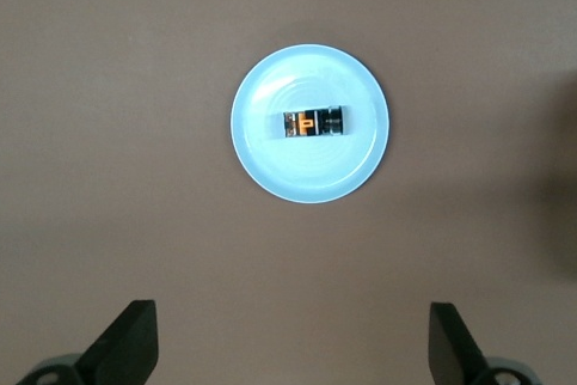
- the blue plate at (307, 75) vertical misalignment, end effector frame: up: 0.118 meters
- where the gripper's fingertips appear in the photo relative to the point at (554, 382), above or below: above
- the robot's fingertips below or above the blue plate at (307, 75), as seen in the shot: below
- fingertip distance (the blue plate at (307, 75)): 0.409 meters
